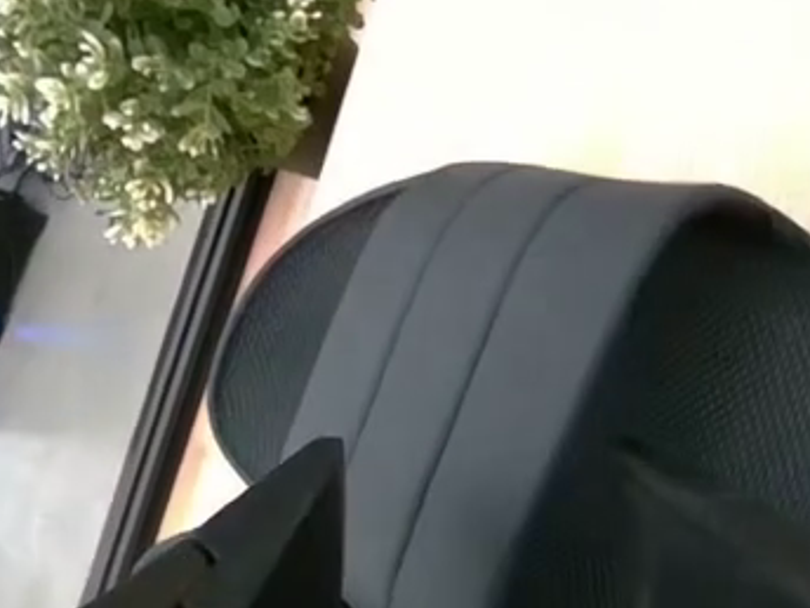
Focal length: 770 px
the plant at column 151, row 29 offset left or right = 4 in left
